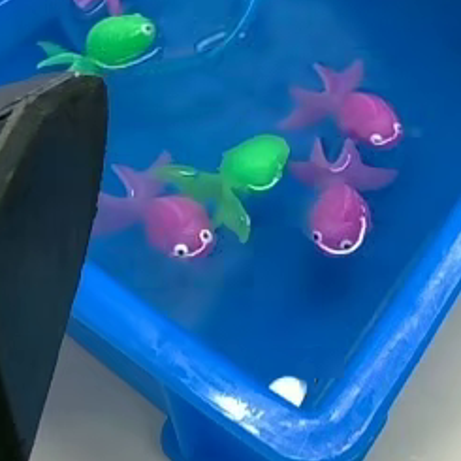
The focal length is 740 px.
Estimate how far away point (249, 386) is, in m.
0.14
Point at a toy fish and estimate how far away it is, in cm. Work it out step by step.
Pixel: (365, 119)
Edges: (290, 88), (391, 109)
Size in pixels = √((391 − 290)² + (109 − 88)²) = 103 px
Real size ≈ 3.6 cm
Depth = focal length × real size ÷ size in pixels = 740 × 3.6 ÷ 103 = 25.9 cm
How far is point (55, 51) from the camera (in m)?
0.26
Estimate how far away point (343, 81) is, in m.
0.26
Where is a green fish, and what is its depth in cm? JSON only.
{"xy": [119, 38], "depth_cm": 24.7}
